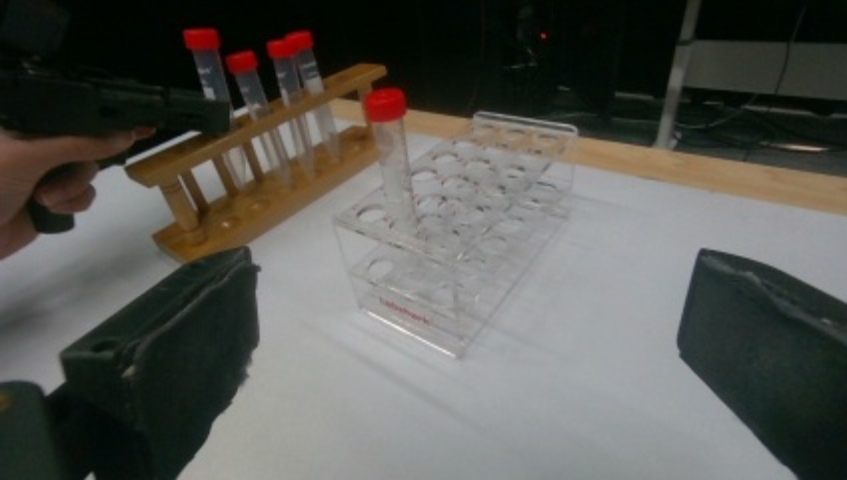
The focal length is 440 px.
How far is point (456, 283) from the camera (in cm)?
20.4
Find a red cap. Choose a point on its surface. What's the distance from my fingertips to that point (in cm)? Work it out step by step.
Where the fingertips would meet: pixel (457, 264), depth ≈ 11.2 cm
Red cap: pixel (386, 99), depth ≈ 21.7 cm
Ahead = object depth − fingertip depth = 21.7 − 11.2 = 10.5 cm
Right of the fingertips ≈ -2.7 cm
Down from the fingertips ≈ -7.7 cm
Total distance = √(ahead² + right² + down²) = √(10.5² + (-2.7)² + (-7.7)²) = 13.3 cm
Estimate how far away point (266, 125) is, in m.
0.340
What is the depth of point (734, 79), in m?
1.374
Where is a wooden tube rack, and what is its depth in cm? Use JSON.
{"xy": [218, 225], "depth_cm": 35.7}
